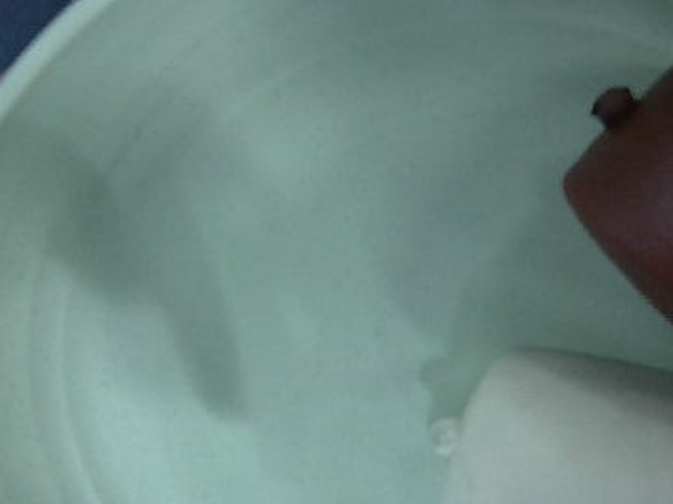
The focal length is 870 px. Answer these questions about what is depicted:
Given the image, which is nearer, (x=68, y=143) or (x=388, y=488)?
(x=68, y=143)

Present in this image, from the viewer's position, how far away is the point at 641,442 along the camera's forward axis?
0.15 metres

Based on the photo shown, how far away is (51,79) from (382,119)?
5.3cm

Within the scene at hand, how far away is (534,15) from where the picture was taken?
0.14 m

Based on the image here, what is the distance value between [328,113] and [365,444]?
0.226 ft

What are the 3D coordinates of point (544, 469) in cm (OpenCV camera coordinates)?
(3.8, 3.9, 15.5)

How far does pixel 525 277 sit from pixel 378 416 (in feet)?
0.13

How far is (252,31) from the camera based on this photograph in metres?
0.14

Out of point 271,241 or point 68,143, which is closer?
point 68,143

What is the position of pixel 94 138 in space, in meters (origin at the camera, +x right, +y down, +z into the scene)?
(-0.038, -0.018, 0.141)

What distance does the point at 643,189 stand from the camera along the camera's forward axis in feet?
0.42

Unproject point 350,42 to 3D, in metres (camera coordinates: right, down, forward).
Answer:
(0.002, -0.034, 0.143)

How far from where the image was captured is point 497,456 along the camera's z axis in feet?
0.53

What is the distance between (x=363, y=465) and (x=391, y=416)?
1.3cm

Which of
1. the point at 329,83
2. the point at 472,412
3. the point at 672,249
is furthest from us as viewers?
the point at 472,412

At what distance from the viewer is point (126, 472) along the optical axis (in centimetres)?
17.5

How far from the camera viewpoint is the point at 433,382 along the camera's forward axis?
0.561 feet

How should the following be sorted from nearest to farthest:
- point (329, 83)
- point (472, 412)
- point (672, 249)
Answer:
point (672, 249)
point (329, 83)
point (472, 412)

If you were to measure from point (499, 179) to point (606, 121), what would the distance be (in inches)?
0.95

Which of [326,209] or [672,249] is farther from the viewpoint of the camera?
[326,209]

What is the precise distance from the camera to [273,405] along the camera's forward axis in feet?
0.57

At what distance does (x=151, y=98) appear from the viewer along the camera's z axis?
14.2 cm

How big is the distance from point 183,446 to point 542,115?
94 mm
